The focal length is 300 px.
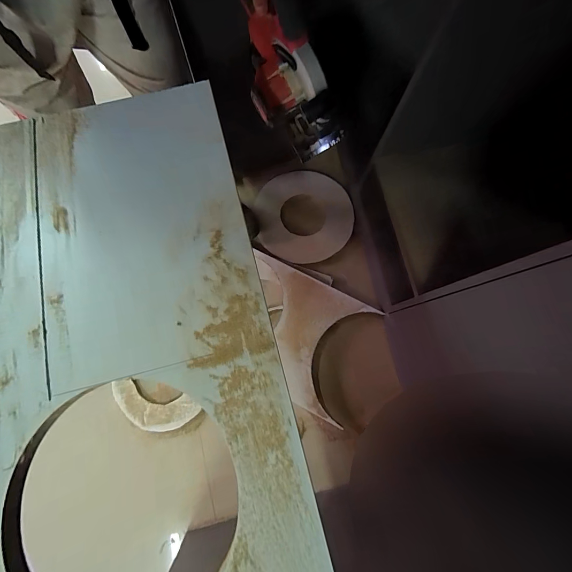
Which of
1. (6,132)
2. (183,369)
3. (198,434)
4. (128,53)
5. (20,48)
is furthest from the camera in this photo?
(198,434)

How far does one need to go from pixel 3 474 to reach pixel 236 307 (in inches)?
9.20

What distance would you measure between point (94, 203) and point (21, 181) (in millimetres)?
87

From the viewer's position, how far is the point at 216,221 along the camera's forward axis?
0.29m

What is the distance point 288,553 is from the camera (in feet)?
0.80

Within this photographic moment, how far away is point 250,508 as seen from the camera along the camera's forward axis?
0.816ft

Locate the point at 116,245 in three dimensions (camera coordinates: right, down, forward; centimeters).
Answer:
(-16.8, -4.1, 28.6)

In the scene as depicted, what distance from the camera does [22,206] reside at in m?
0.29

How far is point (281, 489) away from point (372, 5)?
1.69 m

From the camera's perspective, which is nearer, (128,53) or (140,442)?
(128,53)

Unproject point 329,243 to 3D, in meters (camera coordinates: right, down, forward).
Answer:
(0.163, -0.165, 1.148)

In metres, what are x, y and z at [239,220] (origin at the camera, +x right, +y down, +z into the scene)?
(-0.047, -0.066, 0.295)

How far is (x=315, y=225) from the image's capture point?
1.17m

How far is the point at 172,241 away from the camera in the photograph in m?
0.29

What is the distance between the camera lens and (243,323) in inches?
10.88

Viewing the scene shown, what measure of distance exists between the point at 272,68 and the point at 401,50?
1086 mm

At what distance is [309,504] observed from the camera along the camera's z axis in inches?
9.89

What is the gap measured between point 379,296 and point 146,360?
0.90 m

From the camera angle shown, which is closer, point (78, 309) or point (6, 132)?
point (78, 309)

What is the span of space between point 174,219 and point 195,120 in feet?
0.38

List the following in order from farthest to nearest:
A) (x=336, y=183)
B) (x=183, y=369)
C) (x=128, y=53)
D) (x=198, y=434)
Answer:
(x=336, y=183) > (x=198, y=434) > (x=128, y=53) > (x=183, y=369)

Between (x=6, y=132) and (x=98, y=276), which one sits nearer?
(x=98, y=276)

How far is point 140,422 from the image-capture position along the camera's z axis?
0.96 m
